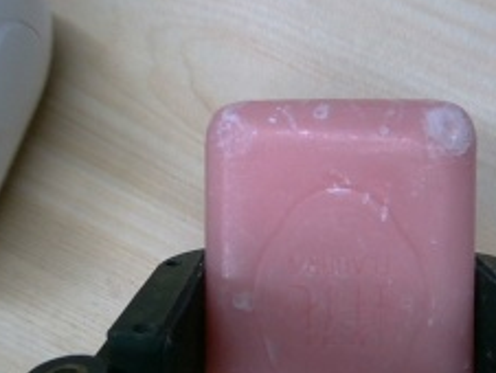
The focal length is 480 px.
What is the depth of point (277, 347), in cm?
8.5
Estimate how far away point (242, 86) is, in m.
0.157
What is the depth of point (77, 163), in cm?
16.4
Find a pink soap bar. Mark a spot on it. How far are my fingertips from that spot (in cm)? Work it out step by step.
Where the fingertips would meet: at (333, 284), depth: about 11.2 cm
Pink soap bar: at (339, 176), depth: about 8.3 cm
Ahead = object depth - fingertip depth = 8.3 - 11.2 = -2.9 cm
Right of the fingertips: about -0.1 cm
Down from the fingertips: about -2.0 cm
Distance = sqrt(ahead^2 + right^2 + down^2) = sqrt((-2.9)^2 + (-0.1)^2 + (-2.0)^2) = 3.5 cm
